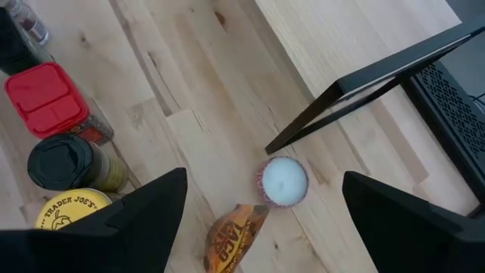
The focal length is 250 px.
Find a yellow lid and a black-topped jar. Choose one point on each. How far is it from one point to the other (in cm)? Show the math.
Yellow lid: pixel (78, 202), depth: about 17.5 cm
Black-topped jar: pixel (70, 165), depth: about 18.3 cm
Gap in the image plane: about 2.8 cm
Depth gap = 18.3 - 17.5 = 0.8 cm
Straight-line distance = sqrt(gap in the image plane^2 + depth gap^2) = sqrt(2.8^2 + 0.8^2) = 2.9 cm
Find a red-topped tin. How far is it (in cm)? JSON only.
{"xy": [56, 112], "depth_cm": 21.3}
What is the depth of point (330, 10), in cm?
21.8
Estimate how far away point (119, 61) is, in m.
0.321
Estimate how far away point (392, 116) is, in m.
0.381
